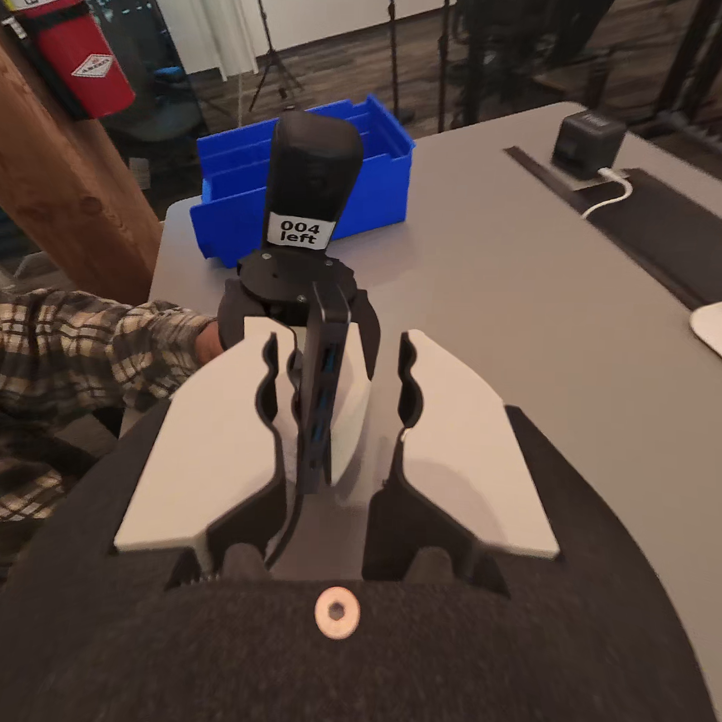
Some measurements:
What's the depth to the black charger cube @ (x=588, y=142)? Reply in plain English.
497 mm or so.
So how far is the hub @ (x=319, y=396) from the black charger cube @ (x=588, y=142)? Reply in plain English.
Roughly 560 mm in a straight line.
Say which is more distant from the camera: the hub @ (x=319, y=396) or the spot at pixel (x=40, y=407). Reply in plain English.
The spot at pixel (x=40, y=407) sits farther back.
